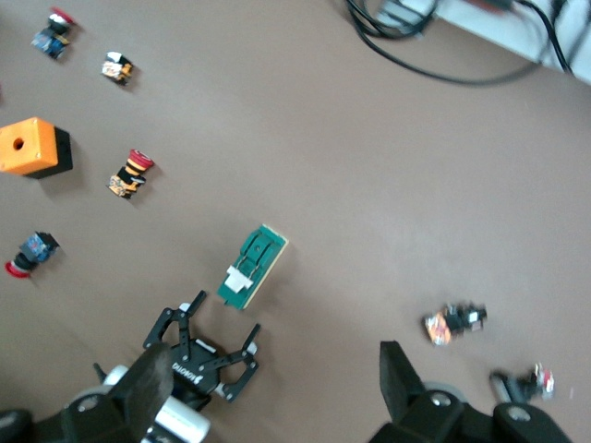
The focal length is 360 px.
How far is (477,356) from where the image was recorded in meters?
0.462

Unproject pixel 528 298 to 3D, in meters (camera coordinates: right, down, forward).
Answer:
(0.299, 0.098, 0.459)

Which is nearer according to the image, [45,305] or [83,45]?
[45,305]

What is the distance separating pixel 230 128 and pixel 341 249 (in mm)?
260

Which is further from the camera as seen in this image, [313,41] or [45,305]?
[45,305]

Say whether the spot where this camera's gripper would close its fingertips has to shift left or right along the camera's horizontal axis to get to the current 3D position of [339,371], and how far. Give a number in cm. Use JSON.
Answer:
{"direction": "right", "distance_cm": 6.8}

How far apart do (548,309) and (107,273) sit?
0.646 meters

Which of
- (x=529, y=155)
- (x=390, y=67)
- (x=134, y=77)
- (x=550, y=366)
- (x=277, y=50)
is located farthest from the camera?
(x=134, y=77)

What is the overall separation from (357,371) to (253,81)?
1.525ft

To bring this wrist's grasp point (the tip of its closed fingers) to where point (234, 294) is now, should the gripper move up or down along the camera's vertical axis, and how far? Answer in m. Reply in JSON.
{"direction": "down", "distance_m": 0.042}

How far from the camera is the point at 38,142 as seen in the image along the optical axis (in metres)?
0.569

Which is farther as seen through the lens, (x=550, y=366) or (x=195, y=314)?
(x=195, y=314)

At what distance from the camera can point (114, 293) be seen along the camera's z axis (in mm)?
575

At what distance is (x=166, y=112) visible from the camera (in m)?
0.596

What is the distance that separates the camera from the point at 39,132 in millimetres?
576

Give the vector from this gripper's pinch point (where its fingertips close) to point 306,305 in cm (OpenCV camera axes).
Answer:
(2.3, 6.0, 35.0)

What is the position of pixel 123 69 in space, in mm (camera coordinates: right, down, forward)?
(-297, -261, 603)

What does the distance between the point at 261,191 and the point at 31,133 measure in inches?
15.31

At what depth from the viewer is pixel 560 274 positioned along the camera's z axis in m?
0.455

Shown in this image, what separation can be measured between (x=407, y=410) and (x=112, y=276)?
22.88 inches

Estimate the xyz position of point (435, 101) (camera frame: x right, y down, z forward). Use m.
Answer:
(0.198, -0.174, 0.512)

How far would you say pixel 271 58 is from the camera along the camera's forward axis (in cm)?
57.0

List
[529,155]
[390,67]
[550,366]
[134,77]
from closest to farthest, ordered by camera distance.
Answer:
[550,366], [529,155], [390,67], [134,77]

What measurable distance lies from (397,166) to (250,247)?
23.8 cm

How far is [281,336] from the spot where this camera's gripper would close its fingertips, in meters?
0.368

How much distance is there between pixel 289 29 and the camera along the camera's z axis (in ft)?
1.870

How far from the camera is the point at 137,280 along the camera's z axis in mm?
570
